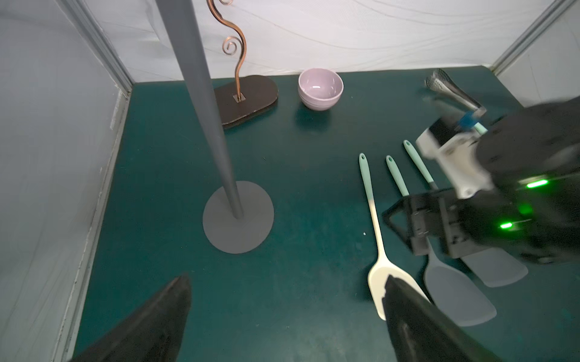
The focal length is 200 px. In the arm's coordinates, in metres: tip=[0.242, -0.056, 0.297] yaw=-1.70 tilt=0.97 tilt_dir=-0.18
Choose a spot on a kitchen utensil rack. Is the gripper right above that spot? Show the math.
Kitchen utensil rack: at (239, 219)
Spot straight below the gripper: (274, 292)
Error right in the picture ~ -0.073 m
Error up in the picture ~ 0.119 m
Picture right, in the arm's axes = (cos(yaw), sin(yaw)) = (cos(-1.70), sin(-1.70)) = (-0.129, -0.992)
Picture up, in the arm's axes = (-sin(yaw), cos(yaw)) = (0.992, -0.129)
Move = error right * picture right + error up * picture up = -0.073 * (-0.129, -0.992) + 0.119 * (0.992, -0.129) = (0.127, 0.057) m
New position = tip + move = (0.242, -0.056) + (0.127, 0.057) = (0.369, 0.001) m
Distance to move = sqrt(0.127**2 + 0.057**2) = 0.139 m
Lined up (within 0.02 m)? 0.139 >= 0.02, so no
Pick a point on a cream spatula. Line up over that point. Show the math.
Cream spatula: at (375, 219)
Spot straight below the gripper: (274, 292)
Error right in the picture ~ 0.201 m
Error up in the picture ~ 0.121 m
Picture right, in the arm's axes = (cos(yaw), sin(yaw)) = (cos(-1.70), sin(-1.70)) = (-0.129, -0.992)
Picture up, in the arm's axes = (-sin(yaw), cos(yaw)) = (0.992, -0.129)
Move = error right * picture right + error up * picture up = 0.201 * (-0.129, -0.992) + 0.121 * (0.992, -0.129) = (0.094, -0.215) m
New position = tip + move = (0.242, -0.056) + (0.094, -0.215) = (0.336, -0.271) m
Distance to move = sqrt(0.094**2 + (-0.215)**2) = 0.235 m
Already lined up (within 0.02 m)? 0.235 >= 0.02, so no
